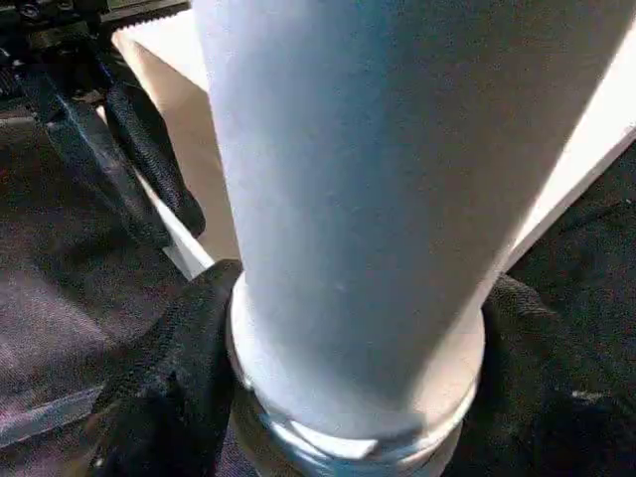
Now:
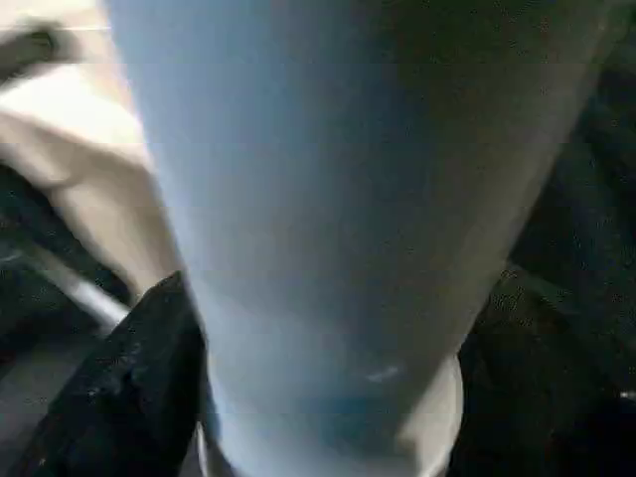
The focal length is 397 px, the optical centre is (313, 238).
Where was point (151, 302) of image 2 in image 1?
on the gripper
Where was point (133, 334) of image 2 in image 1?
on the gripper
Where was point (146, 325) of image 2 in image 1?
on the gripper
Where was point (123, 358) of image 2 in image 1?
on the gripper
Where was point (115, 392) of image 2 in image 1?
on the gripper
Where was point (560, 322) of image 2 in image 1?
on the gripper
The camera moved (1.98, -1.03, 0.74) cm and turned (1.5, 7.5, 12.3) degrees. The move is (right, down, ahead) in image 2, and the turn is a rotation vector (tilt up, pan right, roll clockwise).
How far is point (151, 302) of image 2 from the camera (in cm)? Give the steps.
In image 1: it moves with the camera, so can't triangulate
Depth by eye ≈ 7.5 cm
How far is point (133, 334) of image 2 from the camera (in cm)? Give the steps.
In image 1: it moves with the camera, so can't triangulate
Depth by eye ≈ 6.8 cm
